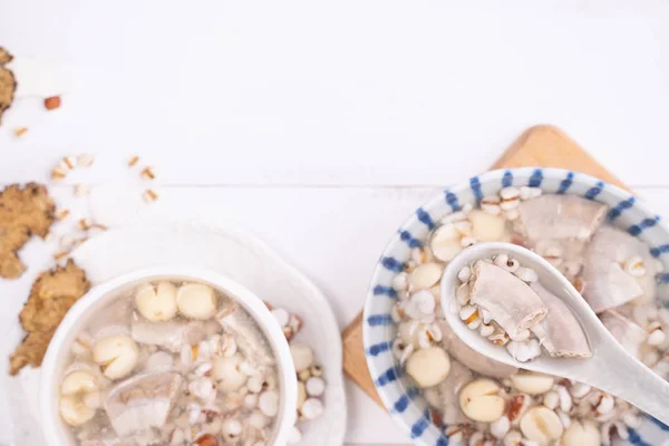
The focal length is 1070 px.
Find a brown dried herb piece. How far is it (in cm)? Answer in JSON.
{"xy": [47, 311], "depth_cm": 51.8}
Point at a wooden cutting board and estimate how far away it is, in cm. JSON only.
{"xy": [514, 156], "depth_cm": 50.9}
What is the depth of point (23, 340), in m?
0.52
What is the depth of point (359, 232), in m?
0.53
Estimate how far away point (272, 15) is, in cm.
54.2
